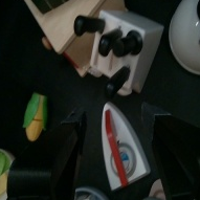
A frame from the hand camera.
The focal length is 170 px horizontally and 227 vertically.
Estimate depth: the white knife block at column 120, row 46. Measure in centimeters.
16.8cm
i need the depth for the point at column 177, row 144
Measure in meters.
0.087m
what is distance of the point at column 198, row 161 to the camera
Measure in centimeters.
7.0cm
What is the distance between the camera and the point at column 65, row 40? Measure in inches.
10.6in
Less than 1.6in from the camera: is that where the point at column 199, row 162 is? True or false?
false
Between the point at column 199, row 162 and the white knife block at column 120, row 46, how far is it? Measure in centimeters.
11.8cm
